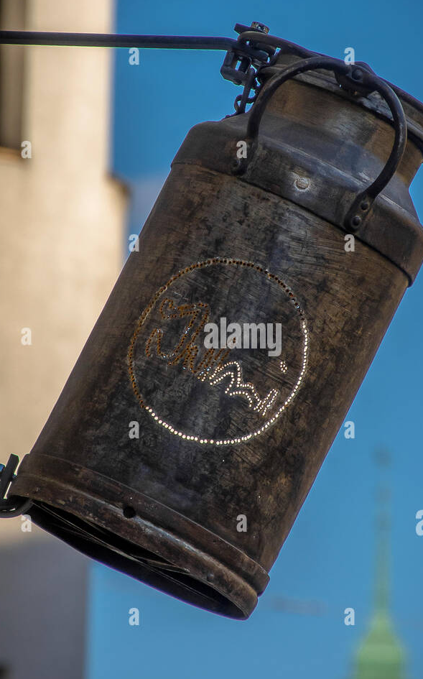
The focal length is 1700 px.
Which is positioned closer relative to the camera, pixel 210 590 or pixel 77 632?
pixel 210 590

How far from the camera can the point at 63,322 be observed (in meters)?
9.27

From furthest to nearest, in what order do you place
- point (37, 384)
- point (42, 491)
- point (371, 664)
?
1. point (371, 664)
2. point (37, 384)
3. point (42, 491)

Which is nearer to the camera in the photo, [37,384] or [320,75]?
[320,75]

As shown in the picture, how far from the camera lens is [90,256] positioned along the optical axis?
374 inches

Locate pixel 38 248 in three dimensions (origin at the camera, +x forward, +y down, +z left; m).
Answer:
(9.16, -0.49, 0.93)

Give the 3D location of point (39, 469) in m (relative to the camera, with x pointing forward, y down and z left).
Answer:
(2.99, 0.23, 0.30)

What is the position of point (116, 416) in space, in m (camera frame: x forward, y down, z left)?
(2.94, 0.13, 0.16)

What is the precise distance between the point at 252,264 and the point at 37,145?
21.0 ft

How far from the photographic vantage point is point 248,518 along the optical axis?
9.60ft

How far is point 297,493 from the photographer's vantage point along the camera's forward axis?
3009mm

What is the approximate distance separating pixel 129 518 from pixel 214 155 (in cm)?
71

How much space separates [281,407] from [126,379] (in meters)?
0.27

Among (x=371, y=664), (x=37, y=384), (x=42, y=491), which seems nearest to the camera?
(x=42, y=491)

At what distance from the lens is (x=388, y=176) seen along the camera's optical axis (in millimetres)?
3061

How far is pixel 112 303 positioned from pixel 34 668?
6.29 m

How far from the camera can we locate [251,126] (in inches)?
121

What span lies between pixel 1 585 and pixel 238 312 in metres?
6.20

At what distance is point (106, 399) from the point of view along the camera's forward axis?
2.97m

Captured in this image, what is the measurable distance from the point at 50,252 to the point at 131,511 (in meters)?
6.46

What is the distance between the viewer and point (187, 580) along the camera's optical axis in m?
3.24

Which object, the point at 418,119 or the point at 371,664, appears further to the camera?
the point at 371,664

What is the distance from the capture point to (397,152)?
305cm
